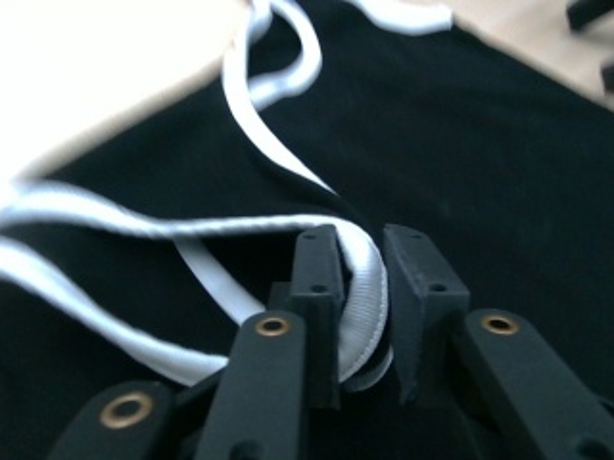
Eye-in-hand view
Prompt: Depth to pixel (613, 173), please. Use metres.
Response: 0.212 m

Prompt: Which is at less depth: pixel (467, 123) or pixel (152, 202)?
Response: pixel (152, 202)

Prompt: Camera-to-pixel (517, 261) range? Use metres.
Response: 0.166 m

